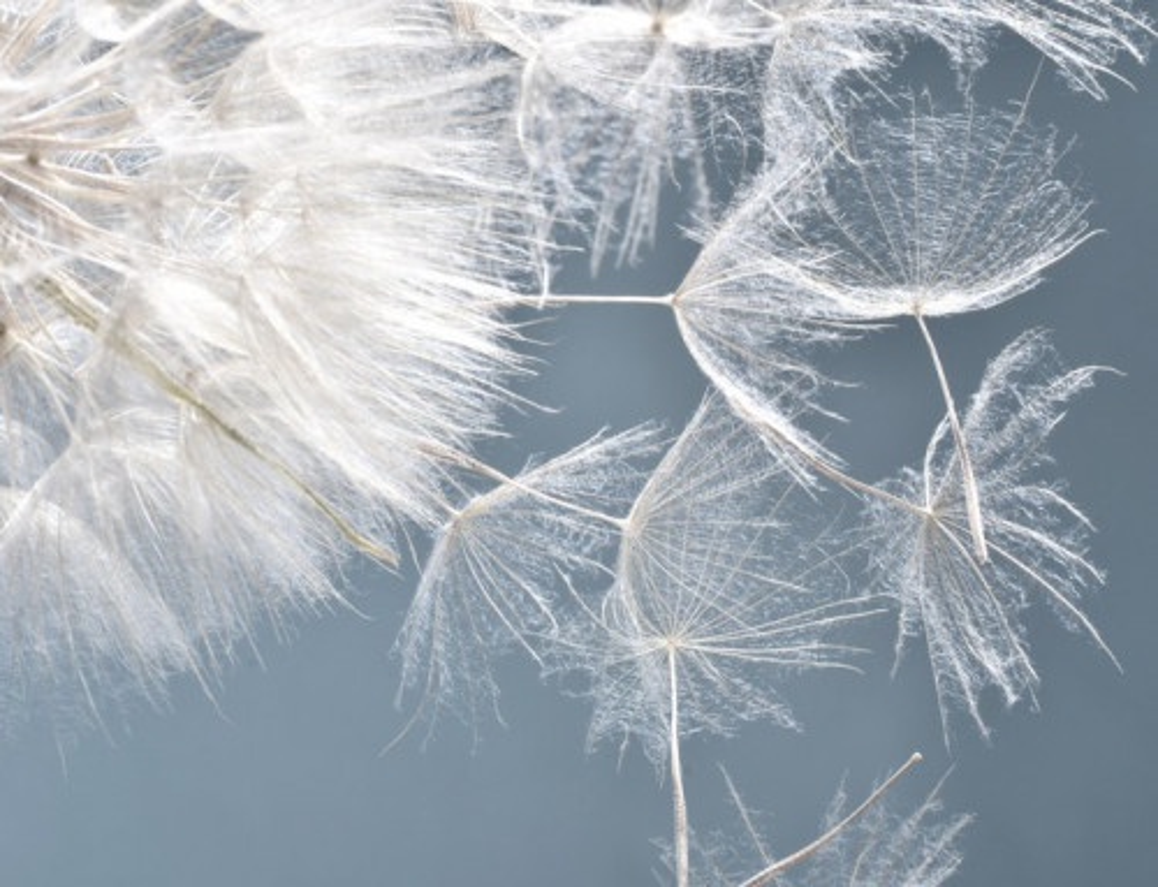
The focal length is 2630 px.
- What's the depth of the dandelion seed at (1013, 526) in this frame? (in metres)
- 0.264m from the camera.
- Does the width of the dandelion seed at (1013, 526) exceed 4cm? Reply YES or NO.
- NO
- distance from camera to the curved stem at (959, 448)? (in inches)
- Looks like 10.0in.
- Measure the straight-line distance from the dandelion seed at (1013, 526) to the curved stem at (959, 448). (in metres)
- Just about 0.015m.
